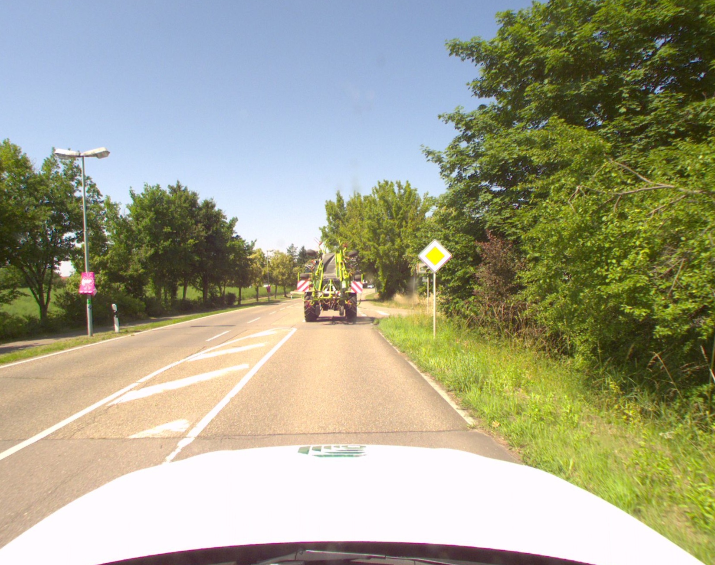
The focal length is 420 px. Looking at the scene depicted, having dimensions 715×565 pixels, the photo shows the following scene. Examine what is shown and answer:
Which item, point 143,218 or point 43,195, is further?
point 143,218

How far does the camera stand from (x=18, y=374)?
7509 mm

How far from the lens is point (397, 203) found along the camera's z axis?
42958 mm

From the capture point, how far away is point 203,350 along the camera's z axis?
10.3 meters

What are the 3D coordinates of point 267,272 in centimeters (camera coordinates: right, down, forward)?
(-1440, -146, 6451)

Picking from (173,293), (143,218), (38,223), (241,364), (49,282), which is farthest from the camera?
(173,293)

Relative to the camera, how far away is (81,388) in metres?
6.43

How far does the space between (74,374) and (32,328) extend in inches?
516

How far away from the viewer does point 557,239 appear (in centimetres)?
477

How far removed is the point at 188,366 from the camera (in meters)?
8.09

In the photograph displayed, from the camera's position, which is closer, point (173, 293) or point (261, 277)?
point (173, 293)

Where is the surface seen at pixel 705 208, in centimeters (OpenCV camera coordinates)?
(334, -70, 436)

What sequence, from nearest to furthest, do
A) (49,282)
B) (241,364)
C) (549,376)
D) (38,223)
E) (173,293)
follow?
1. (549,376)
2. (241,364)
3. (38,223)
4. (49,282)
5. (173,293)

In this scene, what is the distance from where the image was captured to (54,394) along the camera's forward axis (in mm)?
5985

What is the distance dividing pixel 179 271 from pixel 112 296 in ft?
40.1

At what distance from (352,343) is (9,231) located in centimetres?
1495

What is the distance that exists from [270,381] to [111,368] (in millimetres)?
3576

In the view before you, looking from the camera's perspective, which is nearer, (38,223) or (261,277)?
(38,223)

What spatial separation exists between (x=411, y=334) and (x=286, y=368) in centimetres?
506

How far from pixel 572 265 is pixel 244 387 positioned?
4.85 metres

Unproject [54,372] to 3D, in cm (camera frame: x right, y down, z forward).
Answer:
(-585, 172, 765)

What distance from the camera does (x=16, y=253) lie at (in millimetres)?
17224

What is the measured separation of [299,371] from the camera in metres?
7.62
